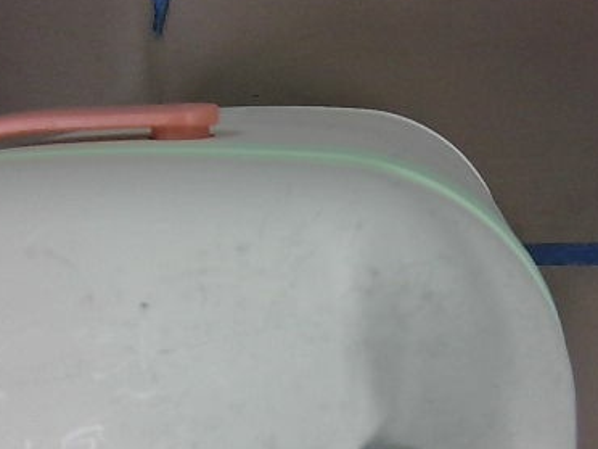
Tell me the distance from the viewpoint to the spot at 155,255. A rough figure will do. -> 15 cm
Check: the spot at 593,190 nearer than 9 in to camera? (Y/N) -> N
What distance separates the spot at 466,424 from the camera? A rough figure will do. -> 15 cm
